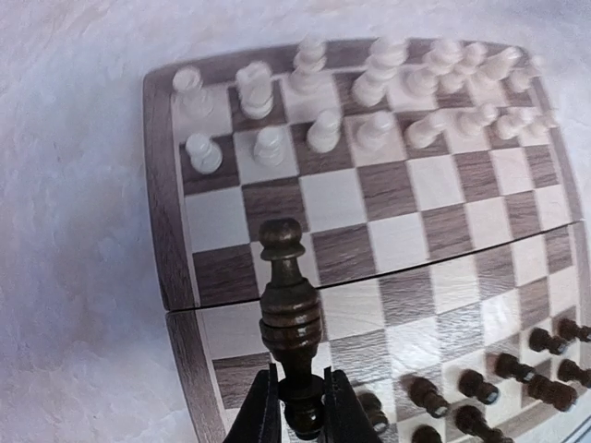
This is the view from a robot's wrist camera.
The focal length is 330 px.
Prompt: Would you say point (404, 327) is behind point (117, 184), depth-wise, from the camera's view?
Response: No.

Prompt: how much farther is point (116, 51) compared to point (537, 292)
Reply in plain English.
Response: That's about 31 mm.

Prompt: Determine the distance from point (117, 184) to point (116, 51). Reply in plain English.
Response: About 109 mm.

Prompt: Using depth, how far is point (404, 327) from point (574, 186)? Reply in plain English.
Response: Roughly 171 mm in a straight line.

